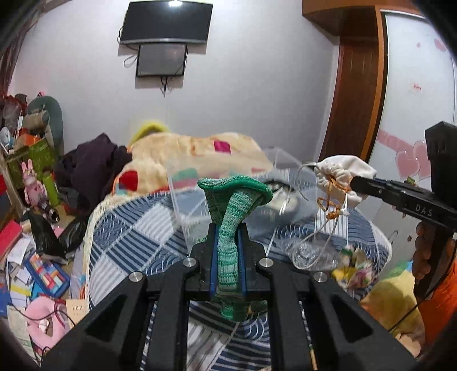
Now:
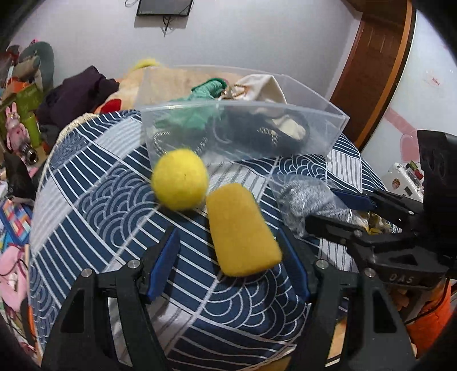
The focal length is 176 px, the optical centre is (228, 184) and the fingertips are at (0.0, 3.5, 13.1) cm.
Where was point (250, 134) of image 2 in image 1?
[254, 221]
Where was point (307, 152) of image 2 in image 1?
[299, 217]
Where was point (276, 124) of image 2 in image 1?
[273, 203]
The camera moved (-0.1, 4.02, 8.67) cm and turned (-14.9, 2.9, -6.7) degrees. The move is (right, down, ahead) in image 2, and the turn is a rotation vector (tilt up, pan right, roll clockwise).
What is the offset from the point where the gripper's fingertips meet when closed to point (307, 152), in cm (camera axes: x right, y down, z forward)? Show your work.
Same point in image 1: (299, 217)
Lens distortion: too large to triangulate
Estimated depth ≈ 22.6 cm
Right of the camera ≈ 11.0 cm
Down from the camera ≈ -4.5 cm
Offset = (right, down, depth) − fingertips = (11.0, -4.5, 22.6) − (0.0, 3.5, 13.1) = (11.0, -8.0, 9.5) cm
Between the fingers? no
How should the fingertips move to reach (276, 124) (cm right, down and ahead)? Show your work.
Same point in image 1: (273, 203)
Lens distortion: too large to triangulate
Estimated depth ≈ 16.6 cm
Right of the camera ≈ 4.9 cm
Down from the camera ≈ -6.1 cm
Offset = (right, down, depth) − fingertips = (4.9, -6.1, 16.6) − (0.0, 3.5, 13.1) = (4.9, -9.6, 3.5) cm
Between the fingers? no
